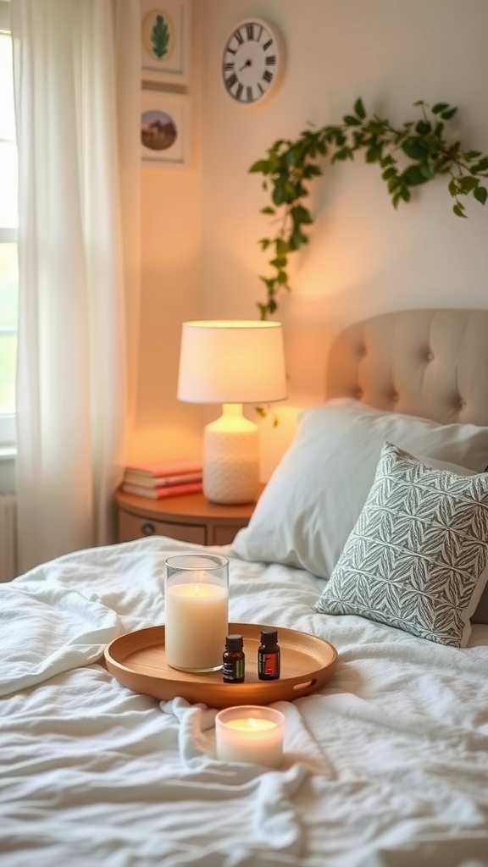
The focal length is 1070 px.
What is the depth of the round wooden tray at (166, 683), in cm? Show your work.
Edge pixels: (106, 668), (336, 659)
Actual size ≈ 38.8 cm
Apparent size = √((336 − 106)² + (668 − 659)²) = 230 px
Distance from the camera = focal length × actual size ÷ apparent size = 1070 × 38.8 ÷ 230 = 180.5 cm
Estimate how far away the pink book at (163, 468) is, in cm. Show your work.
Edge pixels: (124, 470), (202, 468)
Actual size ≈ 24.4 cm
Apparent size = √((202 − 124)² + (470 − 468)²) = 78 px
Distance from the camera = focal length × actual size ÷ apparent size = 1070 × 24.4 ÷ 78 = 334.7 cm
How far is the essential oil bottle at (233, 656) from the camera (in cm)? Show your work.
Edge pixels: (233, 634), (233, 683)
Actual size ≈ 8.0 cm
Apparent size = 683 − 634 = 49 px
Distance from the camera = focal length × actual size ÷ apparent size = 1070 × 8.0 ÷ 49 = 174.7 cm
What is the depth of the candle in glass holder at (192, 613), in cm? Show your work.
Edge pixels: (196, 554), (196, 672)
Actual size ≈ 20.2 cm
Apparent size = 672 − 554 = 118 px
Distance from the camera = focal length × actual size ÷ apparent size = 1070 × 20.2 ÷ 118 = 183.2 cm
